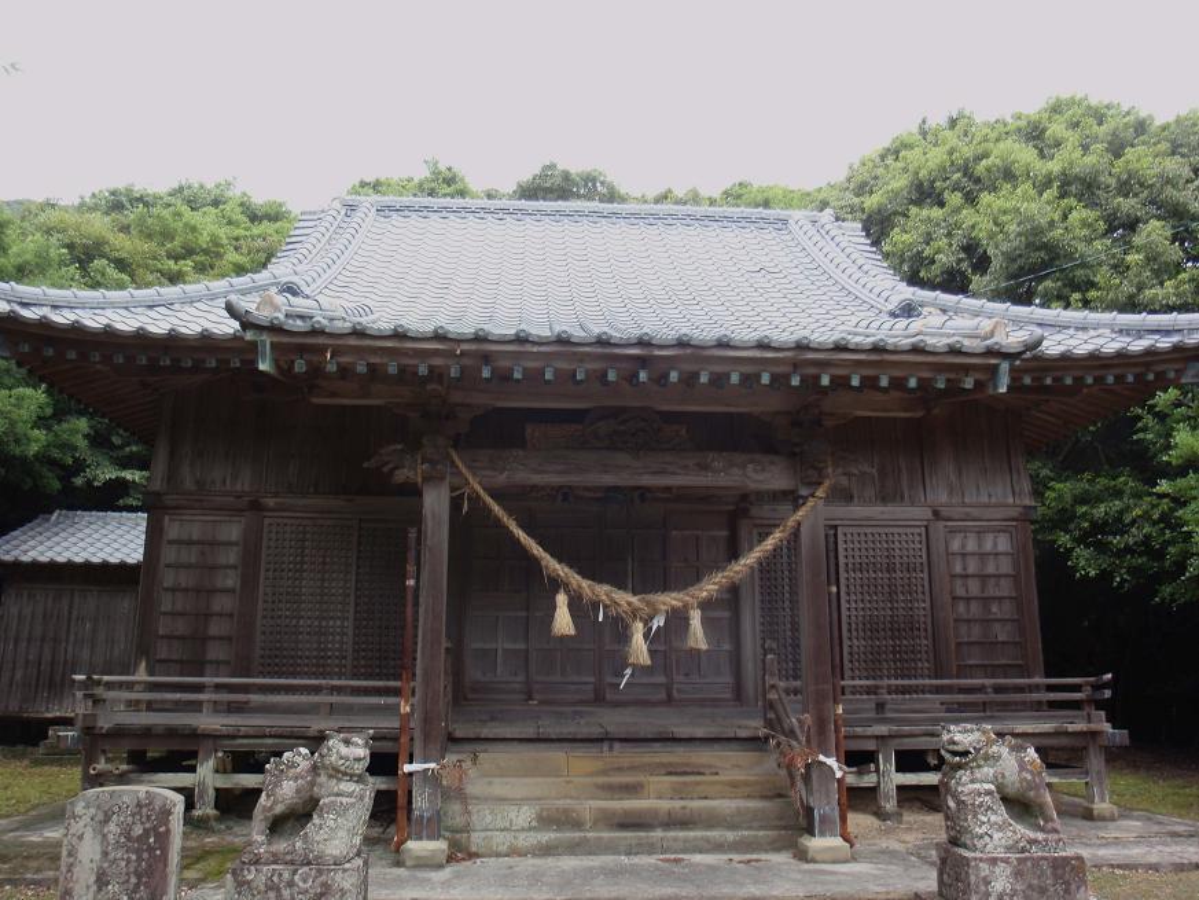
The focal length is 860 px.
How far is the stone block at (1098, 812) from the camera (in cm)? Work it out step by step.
Edge pixels: (1082, 811), (1119, 812)
Real size: about 33.9 cm
Size in pixels = sqrt((1119 - 1082)^2 + (812 - 811)^2) = 37 px
Distance from the camera = focal length * real size / size in pixels = 860 * 33.9 / 37 = 787.9 cm
